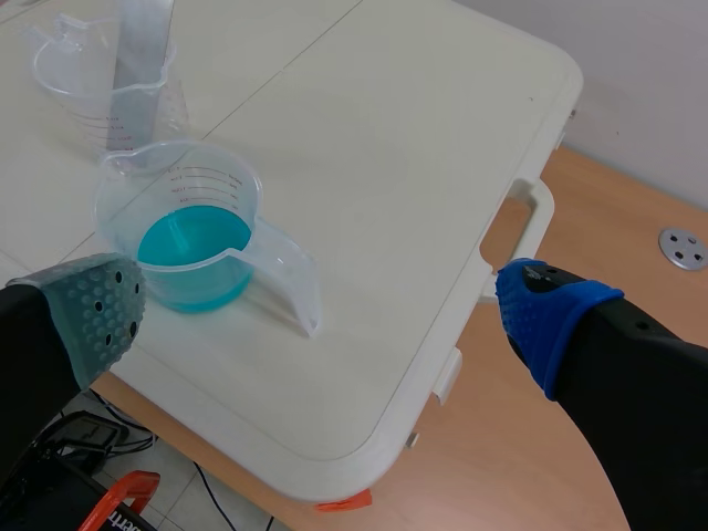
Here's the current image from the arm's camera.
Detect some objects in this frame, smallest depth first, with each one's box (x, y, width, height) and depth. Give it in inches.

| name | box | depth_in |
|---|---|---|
| clear plastic measuring cup | [95, 140, 226, 195] | 12.2 |
| clear plastic measuring cup | [29, 14, 159, 141] | 12.9 |

